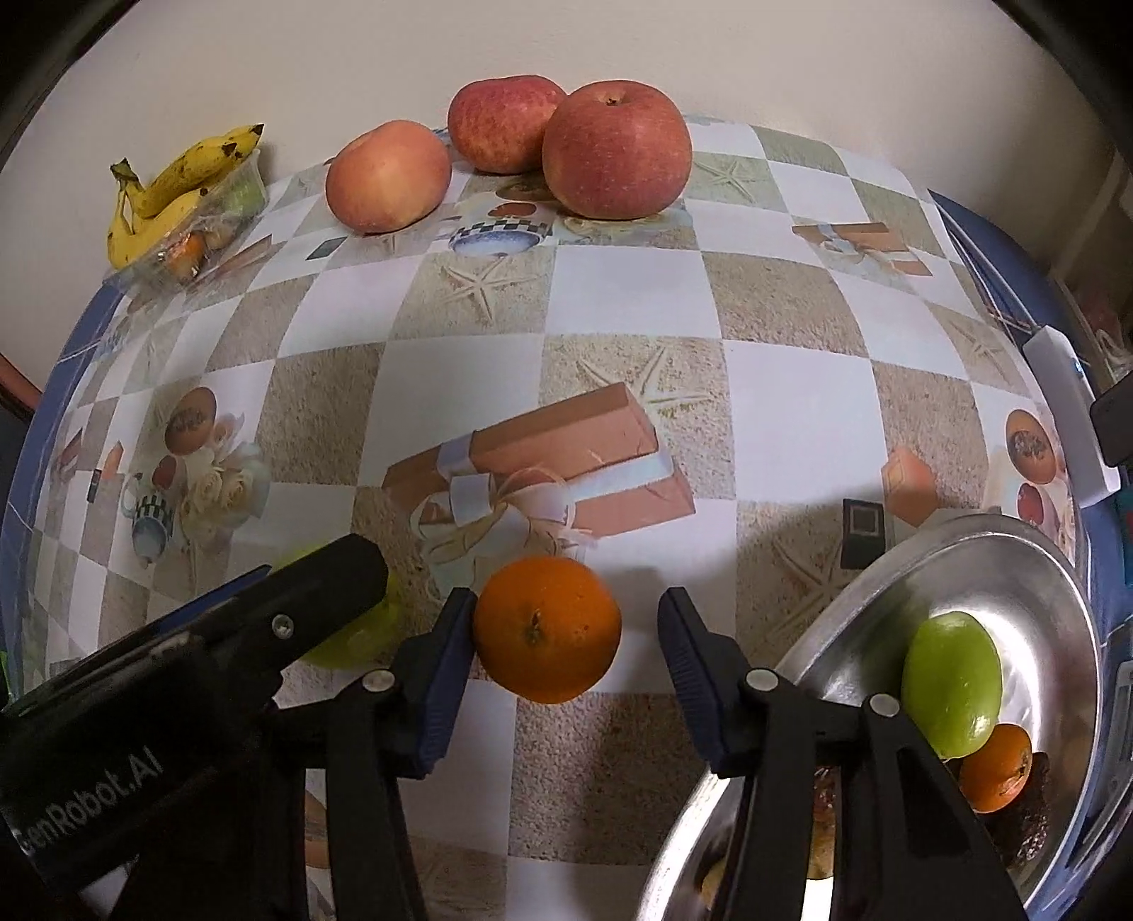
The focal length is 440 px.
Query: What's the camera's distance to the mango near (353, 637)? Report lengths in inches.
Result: 4.3 in
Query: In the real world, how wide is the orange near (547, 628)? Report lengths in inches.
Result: 1.5 in
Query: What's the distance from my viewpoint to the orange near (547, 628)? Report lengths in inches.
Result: 3.8 in
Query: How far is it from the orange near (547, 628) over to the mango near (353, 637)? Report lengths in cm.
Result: 6.0 cm
